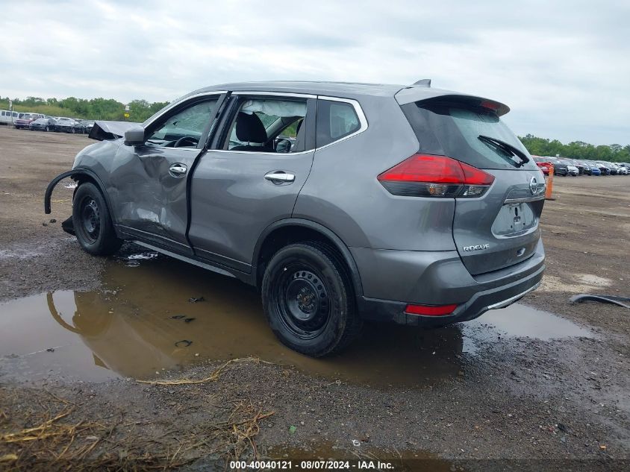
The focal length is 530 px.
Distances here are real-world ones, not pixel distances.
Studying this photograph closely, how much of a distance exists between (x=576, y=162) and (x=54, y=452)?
54515 millimetres

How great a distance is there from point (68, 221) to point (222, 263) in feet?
9.28

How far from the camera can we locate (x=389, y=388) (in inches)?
137

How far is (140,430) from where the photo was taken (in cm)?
274

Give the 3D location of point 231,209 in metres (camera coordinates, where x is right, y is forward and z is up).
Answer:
(-0.64, 4.04, 0.20)

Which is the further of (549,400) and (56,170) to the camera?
(56,170)

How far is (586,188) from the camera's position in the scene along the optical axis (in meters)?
29.1

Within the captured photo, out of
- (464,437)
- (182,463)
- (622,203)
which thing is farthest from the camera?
(622,203)

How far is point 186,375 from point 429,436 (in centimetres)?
154

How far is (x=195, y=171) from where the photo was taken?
14.2 ft

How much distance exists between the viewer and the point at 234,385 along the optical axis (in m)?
3.29

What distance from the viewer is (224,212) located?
4.10m

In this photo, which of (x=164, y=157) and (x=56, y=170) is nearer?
(x=164, y=157)

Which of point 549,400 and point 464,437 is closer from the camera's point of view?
point 464,437

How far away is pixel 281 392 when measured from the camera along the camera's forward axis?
128 inches

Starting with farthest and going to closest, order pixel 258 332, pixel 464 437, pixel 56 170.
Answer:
pixel 56 170 > pixel 258 332 > pixel 464 437

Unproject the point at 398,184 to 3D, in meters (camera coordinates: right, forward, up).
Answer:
(0.51, 3.22, 0.31)

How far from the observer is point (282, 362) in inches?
144

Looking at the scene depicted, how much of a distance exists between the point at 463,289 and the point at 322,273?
2.96ft

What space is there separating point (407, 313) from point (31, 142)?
31874 millimetres

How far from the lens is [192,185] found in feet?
14.2

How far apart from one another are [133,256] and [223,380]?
10.1ft

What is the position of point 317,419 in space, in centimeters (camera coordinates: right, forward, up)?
(1, 301, -104)
